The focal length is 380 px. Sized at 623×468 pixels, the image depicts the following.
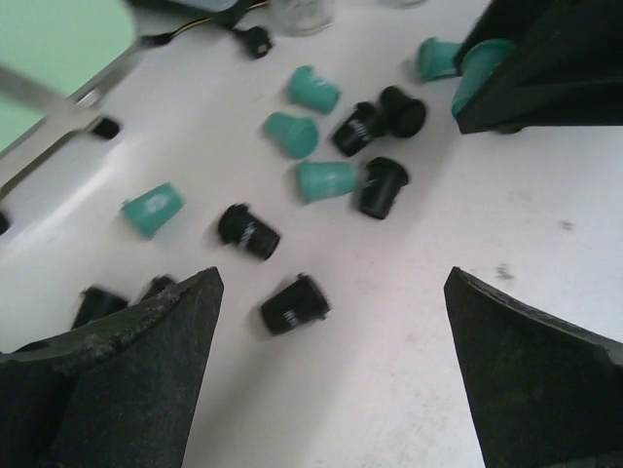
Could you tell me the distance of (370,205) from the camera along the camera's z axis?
290 mm

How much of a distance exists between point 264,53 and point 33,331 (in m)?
0.333

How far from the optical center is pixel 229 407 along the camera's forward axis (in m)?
0.258

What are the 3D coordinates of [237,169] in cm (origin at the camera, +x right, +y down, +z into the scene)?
(-6.8, -6.0, 34.5)

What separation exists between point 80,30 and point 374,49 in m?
0.275

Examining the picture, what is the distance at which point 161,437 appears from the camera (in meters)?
0.095

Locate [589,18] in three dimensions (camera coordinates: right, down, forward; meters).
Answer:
(0.108, -0.085, 0.148)

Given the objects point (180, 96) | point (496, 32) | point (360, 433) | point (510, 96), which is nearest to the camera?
point (510, 96)

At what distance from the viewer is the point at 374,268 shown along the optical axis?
29.1cm

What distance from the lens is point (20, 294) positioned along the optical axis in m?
0.312

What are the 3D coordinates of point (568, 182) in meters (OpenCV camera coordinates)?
(0.208, -0.043, 0.305)

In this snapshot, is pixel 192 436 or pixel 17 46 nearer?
pixel 192 436

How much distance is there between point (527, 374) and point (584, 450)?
21mm

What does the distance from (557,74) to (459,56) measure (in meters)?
0.073

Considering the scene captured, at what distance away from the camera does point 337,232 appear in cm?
30.7

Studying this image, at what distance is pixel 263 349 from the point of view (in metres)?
0.272

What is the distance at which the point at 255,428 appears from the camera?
0.250 m

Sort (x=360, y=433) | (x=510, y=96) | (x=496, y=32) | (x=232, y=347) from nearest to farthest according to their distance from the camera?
(x=510, y=96), (x=496, y=32), (x=360, y=433), (x=232, y=347)

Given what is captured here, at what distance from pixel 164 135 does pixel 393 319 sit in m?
0.277

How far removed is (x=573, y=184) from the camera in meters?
0.304

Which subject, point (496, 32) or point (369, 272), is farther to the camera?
point (369, 272)

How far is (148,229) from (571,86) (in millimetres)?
290

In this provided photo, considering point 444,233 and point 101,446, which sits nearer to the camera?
point 101,446
